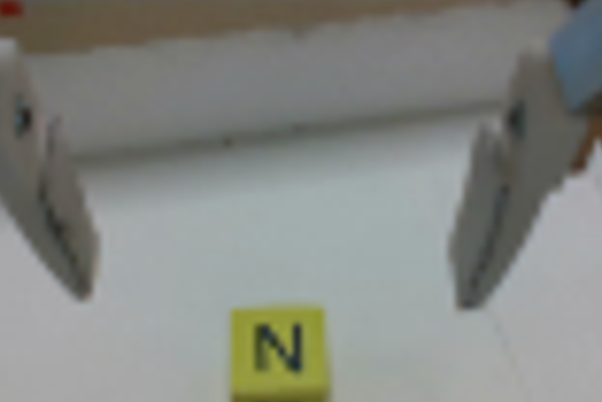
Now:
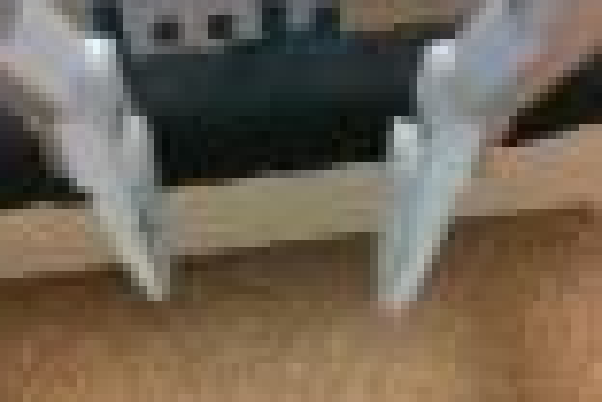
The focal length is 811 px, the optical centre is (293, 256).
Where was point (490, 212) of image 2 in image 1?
out of view
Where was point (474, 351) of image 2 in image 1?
out of view
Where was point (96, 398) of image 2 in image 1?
out of view
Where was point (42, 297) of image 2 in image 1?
out of view
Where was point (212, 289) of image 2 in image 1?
out of view
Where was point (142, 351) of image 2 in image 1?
out of view
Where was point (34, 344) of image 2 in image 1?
out of view
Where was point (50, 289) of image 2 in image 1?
out of view
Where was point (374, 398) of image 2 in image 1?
out of view
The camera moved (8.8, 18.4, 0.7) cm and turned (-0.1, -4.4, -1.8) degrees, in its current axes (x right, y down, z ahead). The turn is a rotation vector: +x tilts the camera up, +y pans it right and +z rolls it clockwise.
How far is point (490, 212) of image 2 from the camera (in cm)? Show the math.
Same point in image 1: out of view, so can't triangulate
Depth ~ 34.5 cm
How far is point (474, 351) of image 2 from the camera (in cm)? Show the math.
Same point in image 1: out of view, so can't triangulate
Depth ~ 31.5 cm
